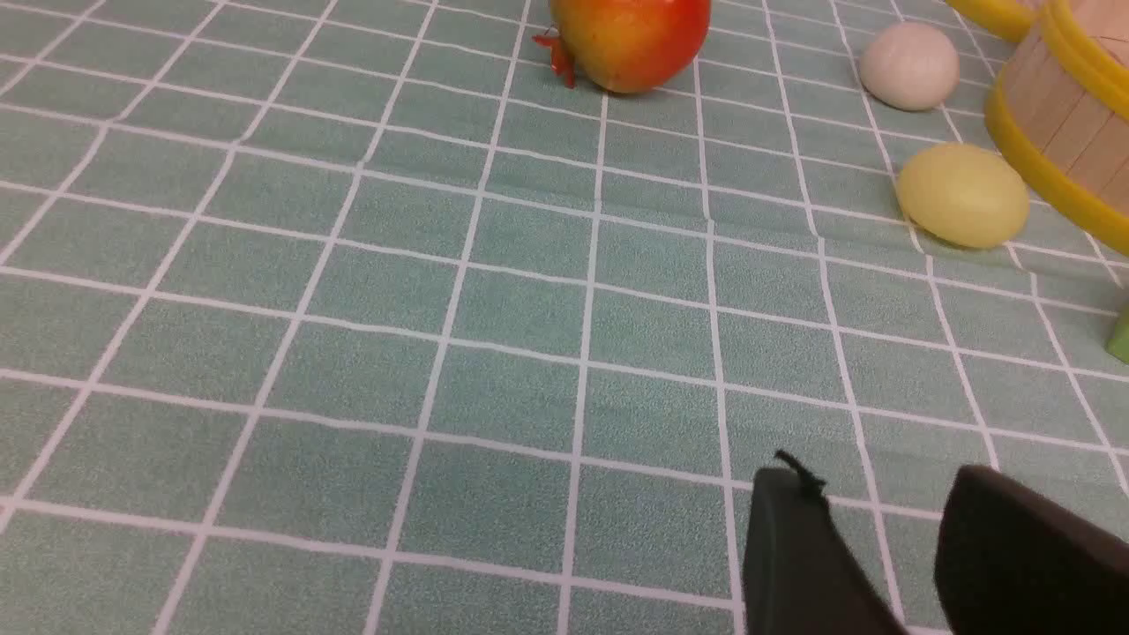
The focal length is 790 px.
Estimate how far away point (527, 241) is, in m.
0.31
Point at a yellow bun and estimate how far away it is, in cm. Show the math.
Pixel: (963, 196)
Opposite edges: (944, 241), (981, 148)
Apparent size = sqrt((981 - 944)**2 + (241 - 148)**2) = 100 px
True size ~ 4.2 cm
Distance = focal length * true size / apparent size = 790 * 4.2 / 100 = 33.2 cm
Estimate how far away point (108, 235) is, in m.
0.28
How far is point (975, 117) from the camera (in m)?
0.45
